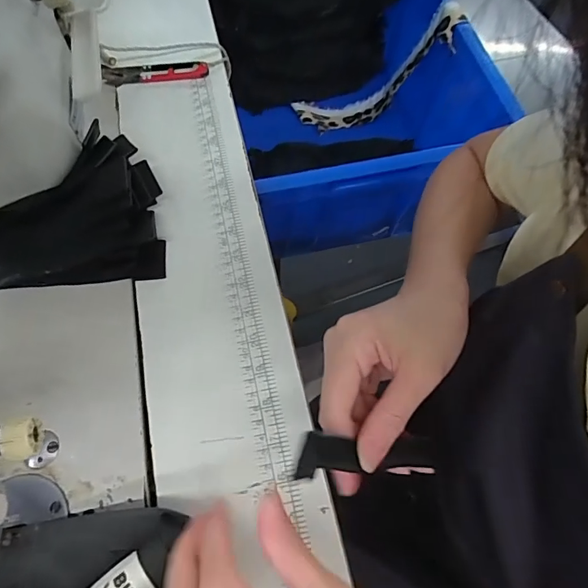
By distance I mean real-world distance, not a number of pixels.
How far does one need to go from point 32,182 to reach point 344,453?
0.332m

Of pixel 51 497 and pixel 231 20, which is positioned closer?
pixel 51 497

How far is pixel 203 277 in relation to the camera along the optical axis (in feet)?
1.198

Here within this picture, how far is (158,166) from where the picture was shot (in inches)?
15.74

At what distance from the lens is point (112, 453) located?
12.25 inches

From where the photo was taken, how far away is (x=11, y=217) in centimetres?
35.0

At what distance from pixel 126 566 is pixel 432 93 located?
0.644 m

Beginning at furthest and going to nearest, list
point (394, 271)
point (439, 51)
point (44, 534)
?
point (394, 271)
point (439, 51)
point (44, 534)

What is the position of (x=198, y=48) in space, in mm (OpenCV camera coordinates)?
(-101, -260, 463)

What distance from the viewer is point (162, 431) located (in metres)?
0.316

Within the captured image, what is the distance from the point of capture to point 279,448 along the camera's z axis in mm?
318

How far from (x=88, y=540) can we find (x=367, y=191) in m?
0.419

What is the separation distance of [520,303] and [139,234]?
272 mm

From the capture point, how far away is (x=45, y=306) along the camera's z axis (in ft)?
1.159

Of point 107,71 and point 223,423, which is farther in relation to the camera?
point 107,71

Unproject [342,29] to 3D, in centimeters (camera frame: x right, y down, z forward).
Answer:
(7.6, -41.7, 70.0)

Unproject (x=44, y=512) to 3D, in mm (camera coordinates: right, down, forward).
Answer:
(-162, 142, 295)

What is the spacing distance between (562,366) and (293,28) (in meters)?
0.606

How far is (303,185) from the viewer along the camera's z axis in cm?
47.1

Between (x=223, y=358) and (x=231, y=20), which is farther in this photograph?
(x=231, y=20)

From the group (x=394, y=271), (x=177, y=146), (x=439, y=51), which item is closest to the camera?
(x=177, y=146)

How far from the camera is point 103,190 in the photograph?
0.354m

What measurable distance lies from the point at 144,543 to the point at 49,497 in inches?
3.04
